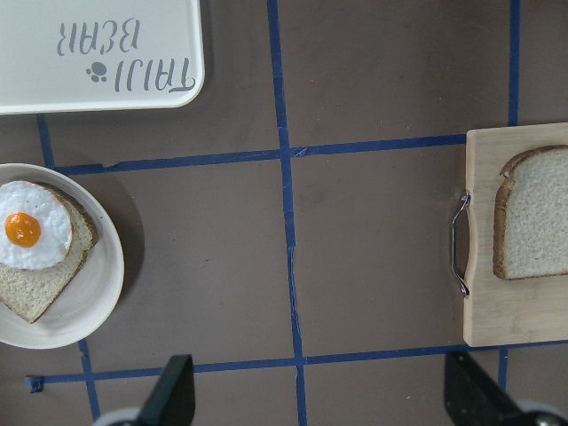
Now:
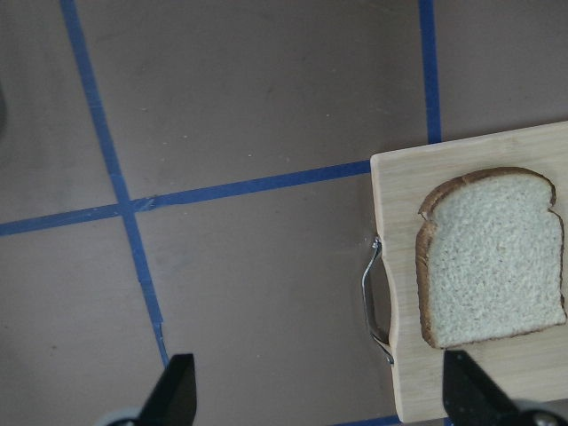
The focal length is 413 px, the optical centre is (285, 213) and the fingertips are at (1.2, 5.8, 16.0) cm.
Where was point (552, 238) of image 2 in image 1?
out of view
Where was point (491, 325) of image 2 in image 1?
[547, 264]
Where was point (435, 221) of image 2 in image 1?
[514, 178]
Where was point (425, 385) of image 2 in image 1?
[491, 315]
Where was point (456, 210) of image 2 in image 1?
[529, 172]
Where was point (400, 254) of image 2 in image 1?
[483, 204]
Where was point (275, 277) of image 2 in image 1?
[386, 218]
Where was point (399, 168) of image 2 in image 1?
[489, 139]
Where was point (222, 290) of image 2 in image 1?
[344, 224]
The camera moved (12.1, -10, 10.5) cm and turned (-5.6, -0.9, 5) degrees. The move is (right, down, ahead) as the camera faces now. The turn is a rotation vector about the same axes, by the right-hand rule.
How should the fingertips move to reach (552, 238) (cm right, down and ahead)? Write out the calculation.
In image 1: out of view, so can't triangulate
Estimated depth ≈ 30.1 cm
Right of the camera = (x − centre x) × depth ÷ focal length = (552 − 285) × 30.1 ÷ 413 = 19.5 cm
Down from the camera = (y − centre y) × depth ÷ focal length = (238 − 213) × 30.1 ÷ 413 = 1.8 cm
From the fingertips = (right, down, depth) − fingertips = (19.5, 1.8, 30.1) − (1.2, 5.8, 16.0) = (18.3, -4.0, 14.1) cm
Between the fingers? no
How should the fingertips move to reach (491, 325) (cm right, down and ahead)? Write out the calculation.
In image 1: (547, 264)
Lens distortion: small
Without the rotation = (547, 264) rotated by (5.6, 0.9, -5) degrees = (557, 200)
Disparity in y = 200 − 325 = -125 px
Pixels from centre = 200 − 213 = -13 px
Depth = (focal length × move down − pixels from centre × move ahead) ÷ disparity = (413 × (-10) − (-13) × 10.5) ÷ (-125) = (-4130 − (-136.5)) ÷ (-125) = -3993.5 ÷ (-125) = 31.9 cm
Right of the camera = (x − centre x) × depth ÷ focal length = (491 − 285) × 31.9 ÷ 413 = 15.9 cm
Down from the camera = (y − centre y) × depth ÷ focal length = (325 − 213) × 31.9 ÷ 413 = 8.7 cm
From the fingertips = (right, down, depth) − fingertips = (15.9, 8.7, 31.9) − (1.2, 5.8, 16.0) = (14.7, 2.9, 15.9) cm
Between the fingers? no
